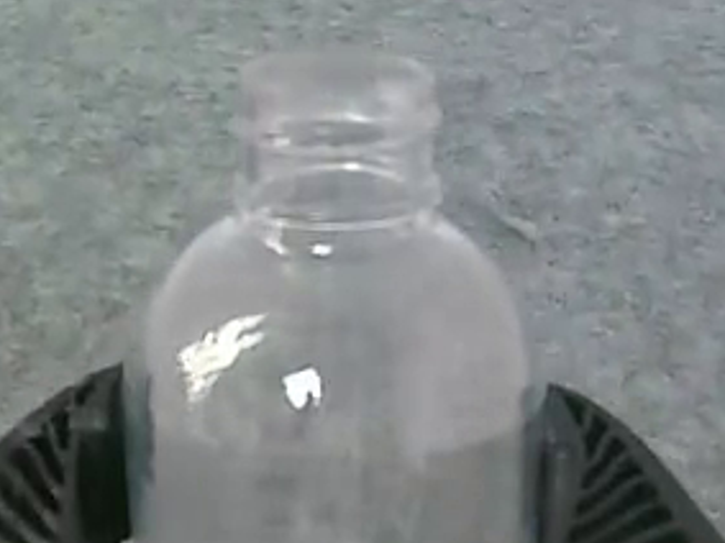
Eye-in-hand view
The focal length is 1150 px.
[request] does the surface at (616, 518) exceed 30 cm in distance from the camera
[reply] Nope.
[request] is the surface at (224, 24) further away than 21 cm from cam
[reply] Yep.
[request] Tell me the distance between the camera and the surface at (219, 408). Give it in centimetres. No need to be exact.
[reply] 13 cm.
[request] Depth reading at the surface at (418, 457)? Give it in centimetres. No need to be exact.
[reply] 13 cm.
